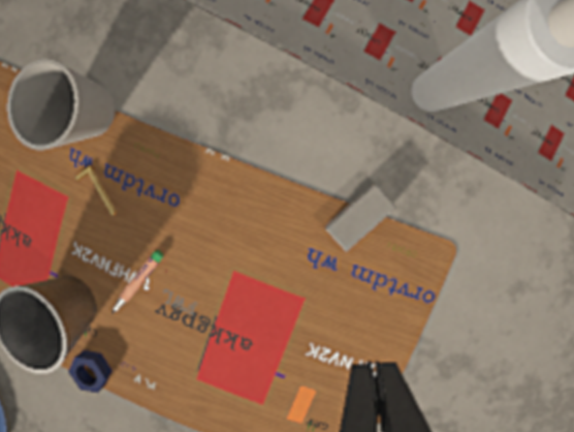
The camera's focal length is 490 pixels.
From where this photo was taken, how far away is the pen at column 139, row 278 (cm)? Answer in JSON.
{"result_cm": 44.9}
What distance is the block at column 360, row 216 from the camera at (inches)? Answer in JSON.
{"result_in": 16.1}
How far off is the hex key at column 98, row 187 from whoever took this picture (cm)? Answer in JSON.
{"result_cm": 44.5}
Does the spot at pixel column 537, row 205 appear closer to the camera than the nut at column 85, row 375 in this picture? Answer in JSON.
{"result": true}
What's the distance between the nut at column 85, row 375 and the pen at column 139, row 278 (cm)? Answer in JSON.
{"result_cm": 13.9}
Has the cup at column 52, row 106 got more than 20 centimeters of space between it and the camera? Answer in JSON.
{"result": true}
